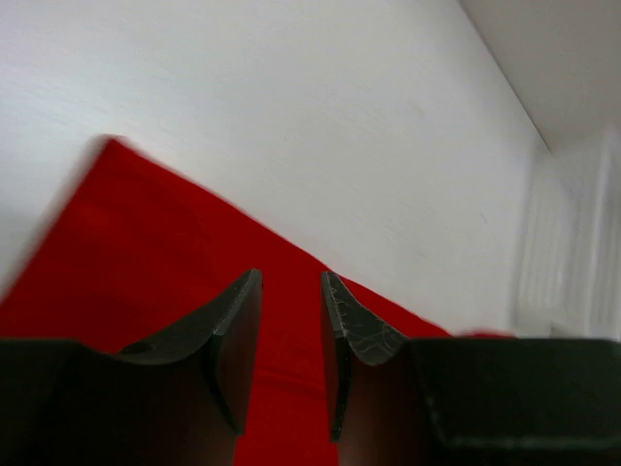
Determine whether the surface at (17,221) is located at a distance greater than 400 mm from the camera.
No
Could you estimate how far the surface at (487,131) is from the camera?
511 mm
Which of the surface at (515,330) and the surface at (274,296) is at the greater distance from the camera?
The surface at (515,330)
What depth would a depth sensor at the camera report for the surface at (50,199)?
192 mm
What distance separates the surface at (487,131) from the surface at (569,209)?
232 mm
